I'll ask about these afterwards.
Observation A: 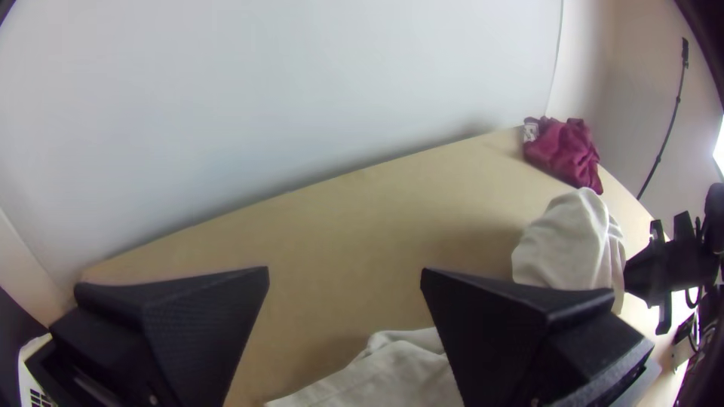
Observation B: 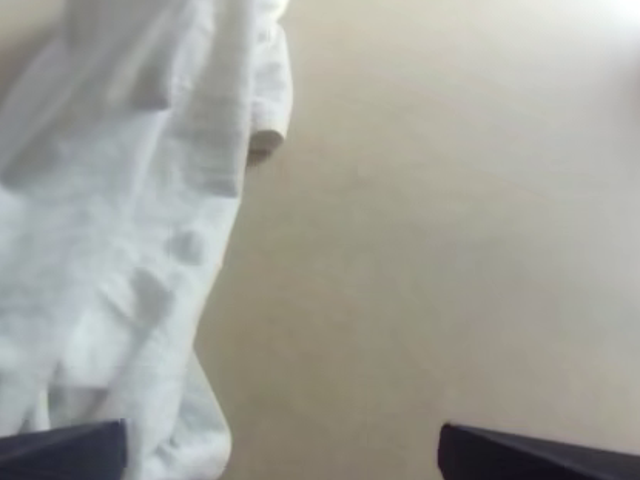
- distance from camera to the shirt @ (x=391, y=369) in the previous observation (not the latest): 21.6 centimeters
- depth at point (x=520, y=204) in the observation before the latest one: 35.9 centimeters
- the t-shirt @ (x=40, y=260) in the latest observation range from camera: 15.7 centimeters
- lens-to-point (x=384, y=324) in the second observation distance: 20.4 centimeters
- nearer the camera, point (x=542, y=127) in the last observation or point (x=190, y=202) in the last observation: point (x=190, y=202) in the last observation
